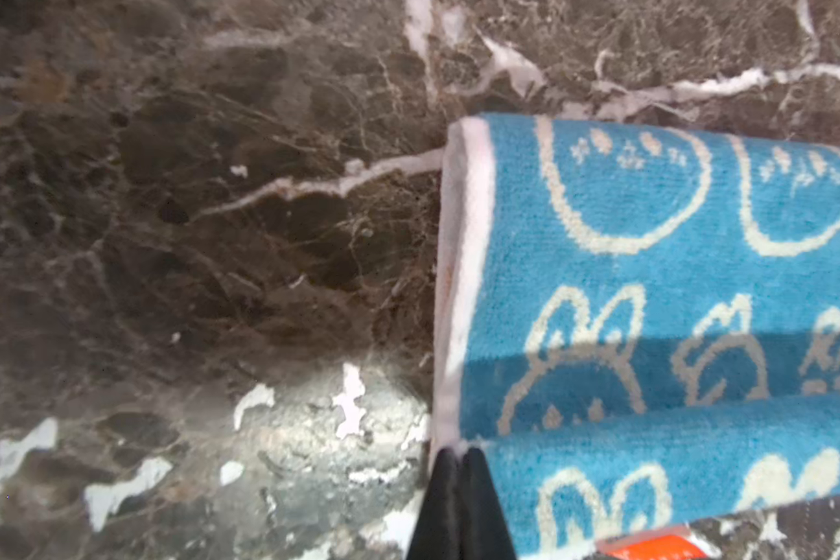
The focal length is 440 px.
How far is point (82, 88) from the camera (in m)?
0.092
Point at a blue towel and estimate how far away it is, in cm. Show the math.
Pixel: (678, 280)
Edges: (757, 507), (764, 140)
Apparent span = √((764 − 757)² + (507 − 140)²) = 367 px
Physical span ≈ 9.9 cm
Depth = focal length × physical span ÷ apparent span = 440 × 9.9 ÷ 367 = 11.9 cm
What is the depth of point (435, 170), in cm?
11.8
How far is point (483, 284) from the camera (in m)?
0.103
